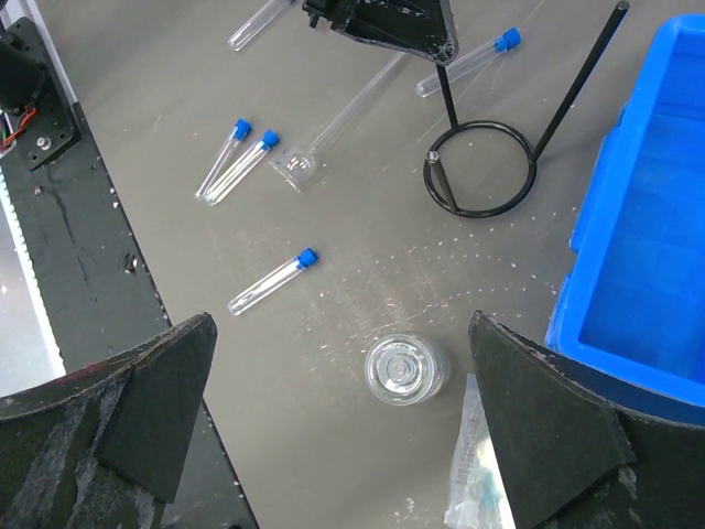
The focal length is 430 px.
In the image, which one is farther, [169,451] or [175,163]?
[175,163]

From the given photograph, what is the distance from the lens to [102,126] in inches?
17.81

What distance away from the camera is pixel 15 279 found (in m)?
0.44

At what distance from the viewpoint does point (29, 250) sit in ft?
1.45

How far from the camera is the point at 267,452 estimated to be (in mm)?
338

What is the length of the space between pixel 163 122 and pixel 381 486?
388 mm

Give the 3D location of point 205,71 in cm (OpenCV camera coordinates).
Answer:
(-14.7, -19.7, 42.8)

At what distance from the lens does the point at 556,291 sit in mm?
302

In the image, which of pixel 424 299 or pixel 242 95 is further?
pixel 242 95

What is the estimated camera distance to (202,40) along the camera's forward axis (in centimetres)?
43.7

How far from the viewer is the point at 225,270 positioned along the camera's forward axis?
0.38 m

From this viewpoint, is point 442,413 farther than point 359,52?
No

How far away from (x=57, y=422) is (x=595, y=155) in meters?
0.35

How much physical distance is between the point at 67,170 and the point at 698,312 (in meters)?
0.57

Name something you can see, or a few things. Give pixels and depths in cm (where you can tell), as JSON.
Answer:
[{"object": "crumpled clear packet", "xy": [476, 484]}, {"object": "vial", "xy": [405, 370], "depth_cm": 23.3}]

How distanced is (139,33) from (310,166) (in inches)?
10.69

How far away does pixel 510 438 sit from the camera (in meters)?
0.11

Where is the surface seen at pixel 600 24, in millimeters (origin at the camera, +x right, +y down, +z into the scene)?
(191, -187, 328)
